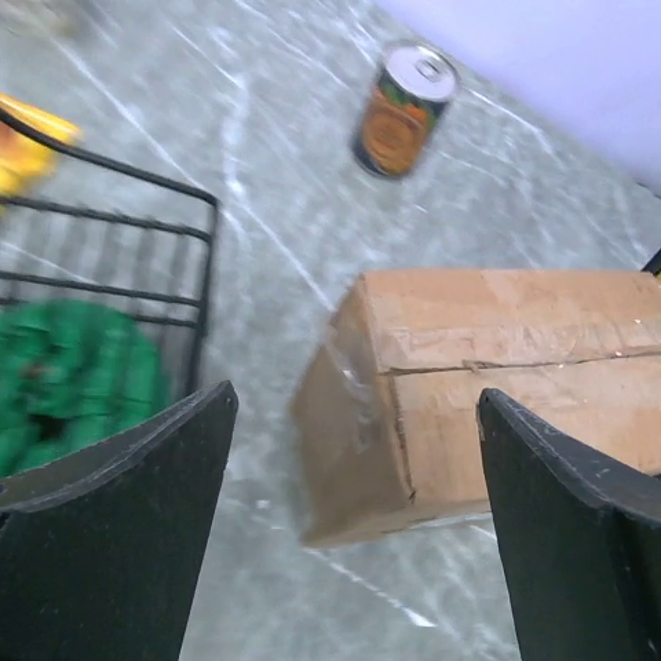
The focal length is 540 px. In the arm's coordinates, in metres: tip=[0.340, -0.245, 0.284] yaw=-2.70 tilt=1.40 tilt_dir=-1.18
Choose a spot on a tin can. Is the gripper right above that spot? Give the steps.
Tin can: pixel (415, 86)
Spot straight below the gripper: (255, 536)
Offset right in the image ≈ 0.081 m
Offset up in the image ≈ 0.362 m
Image right, in the arm's axes = (cos(yaw), sin(yaw)) = (cos(-2.70), sin(-2.70)) = (-0.904, -0.427)
Image up, in the arm's axes = (-sin(yaw), cos(yaw)) = (0.427, -0.904)
Move = offset right * image right + offset up * image up = 0.081 * (-0.904, -0.427) + 0.362 * (0.427, -0.904) = (0.081, -0.362) m
New position = tip + move = (0.340, -0.245) + (0.081, -0.362) = (0.421, -0.607) m
Length of the move = sqrt(0.081^2 + (-0.362)^2) = 0.371 m
Lined up (within 0.02 m)? 0.371 >= 0.02, so no
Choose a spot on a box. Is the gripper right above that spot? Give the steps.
Box: pixel (590, 347)
Spot straight below the gripper: (255, 536)
Offset right in the image ≈ 0.122 m
Offset up in the image ≈ 0.059 m
Image right, in the arm's axes = (cos(yaw), sin(yaw)) = (cos(-2.70), sin(-2.70)) = (-0.904, -0.427)
Image up, in the arm's axes = (-sin(yaw), cos(yaw)) = (0.427, -0.904)
Move = offset right * image right + offset up * image up = 0.122 * (-0.904, -0.427) + 0.059 * (0.427, -0.904) = (-0.085, -0.105) m
New position = tip + move = (0.340, -0.245) + (-0.085, -0.105) = (0.255, -0.350) m
Length of the move = sqrt((-0.085)^2 + (-0.105)^2) = 0.135 m
Lined up (within 0.02 m)? 0.135 >= 0.02, so no
